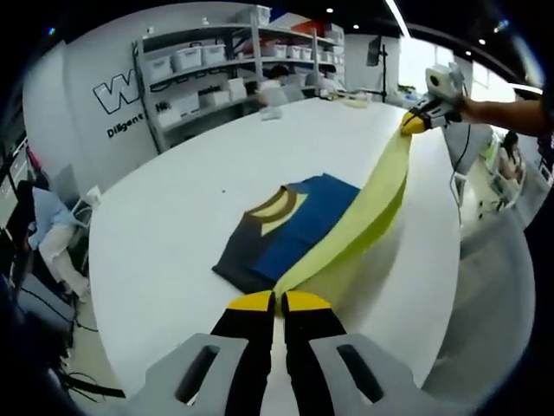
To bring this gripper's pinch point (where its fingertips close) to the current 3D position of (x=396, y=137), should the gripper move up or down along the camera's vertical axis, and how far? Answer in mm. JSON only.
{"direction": "up", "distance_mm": 177}

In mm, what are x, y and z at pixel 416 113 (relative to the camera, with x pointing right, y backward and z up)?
(259, -243, 179)

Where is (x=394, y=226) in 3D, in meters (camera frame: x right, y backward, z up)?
(0.243, -0.337, -0.041)

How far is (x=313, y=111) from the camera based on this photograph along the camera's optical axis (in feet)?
3.514

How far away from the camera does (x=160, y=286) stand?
272mm

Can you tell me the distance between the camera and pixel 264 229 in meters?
0.360

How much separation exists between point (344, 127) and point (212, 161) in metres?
0.626

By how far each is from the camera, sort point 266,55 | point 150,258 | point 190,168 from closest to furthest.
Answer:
point 150,258 → point 190,168 → point 266,55

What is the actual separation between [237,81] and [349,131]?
77.64 inches

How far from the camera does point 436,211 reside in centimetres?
35.5

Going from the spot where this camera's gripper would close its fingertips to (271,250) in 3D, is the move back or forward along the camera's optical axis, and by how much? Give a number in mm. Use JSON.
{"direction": "forward", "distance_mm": 194}

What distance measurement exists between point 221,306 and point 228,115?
2.901 metres

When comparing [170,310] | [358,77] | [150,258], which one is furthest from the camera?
[358,77]

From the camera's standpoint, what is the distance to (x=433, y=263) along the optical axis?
0.257 meters

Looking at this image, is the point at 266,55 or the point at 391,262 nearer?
the point at 391,262

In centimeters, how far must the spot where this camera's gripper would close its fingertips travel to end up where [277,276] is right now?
16.7

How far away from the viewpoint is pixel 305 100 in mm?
1391

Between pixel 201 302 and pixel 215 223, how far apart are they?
0.181 metres

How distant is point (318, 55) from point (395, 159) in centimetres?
398.2

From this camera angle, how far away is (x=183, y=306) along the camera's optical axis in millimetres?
247

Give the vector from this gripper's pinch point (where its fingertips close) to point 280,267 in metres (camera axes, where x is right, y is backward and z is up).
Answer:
(0.002, -0.167, -0.048)

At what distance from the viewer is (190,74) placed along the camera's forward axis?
6.008 ft

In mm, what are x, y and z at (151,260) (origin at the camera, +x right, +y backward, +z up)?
(-282, -316, -115)

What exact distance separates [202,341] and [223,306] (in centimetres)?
23.2

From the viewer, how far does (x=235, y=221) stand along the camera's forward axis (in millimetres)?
387

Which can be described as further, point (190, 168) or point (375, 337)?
point (190, 168)

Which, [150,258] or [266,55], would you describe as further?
[266,55]
